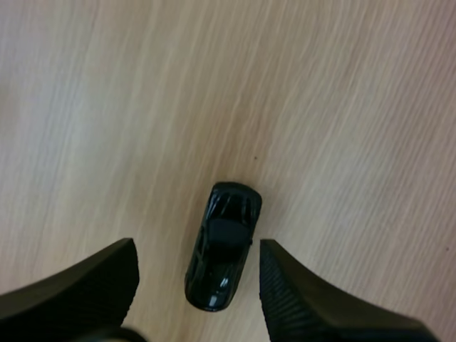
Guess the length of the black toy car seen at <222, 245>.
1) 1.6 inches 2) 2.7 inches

2

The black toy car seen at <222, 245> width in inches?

1.1 inches

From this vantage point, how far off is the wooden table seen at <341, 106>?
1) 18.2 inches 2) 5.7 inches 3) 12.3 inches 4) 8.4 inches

2

